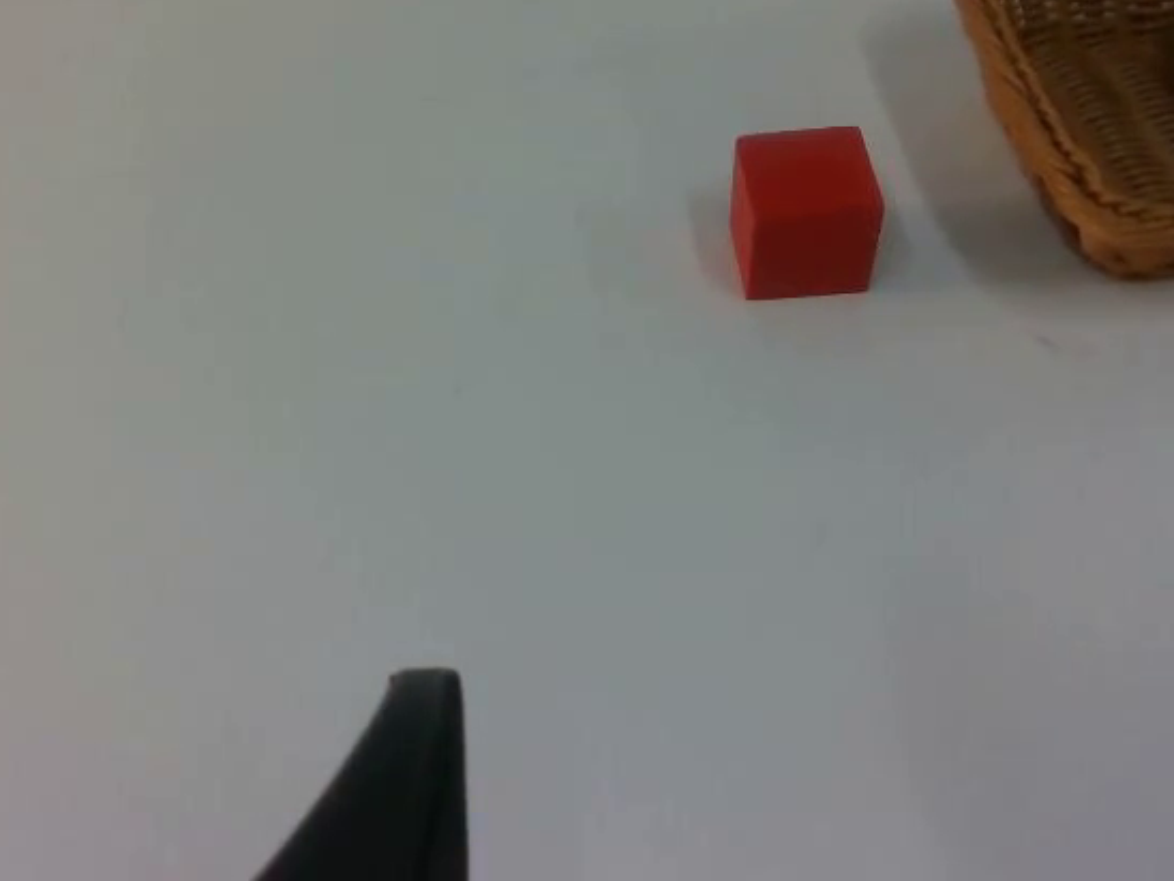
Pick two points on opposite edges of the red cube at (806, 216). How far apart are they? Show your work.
Real size ~ 6.5 cm
Edge pixels: (801, 132), (811, 294)
Size in the image = sqrt((811 - 801)**2 + (294 - 132)**2) = 162 px
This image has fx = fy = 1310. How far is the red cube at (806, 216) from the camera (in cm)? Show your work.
Distance from the camera = focal length * real size / size in the image = 1310 * 6.5 / 162 = 52.6 cm
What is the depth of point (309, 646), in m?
0.450
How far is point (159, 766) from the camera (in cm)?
42.5
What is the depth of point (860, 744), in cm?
41.3
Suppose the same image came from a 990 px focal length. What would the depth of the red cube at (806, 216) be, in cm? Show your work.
Distance from the camera = focal length * real size / size in the image = 990 * 6.5 / 162 = 39.7 cm
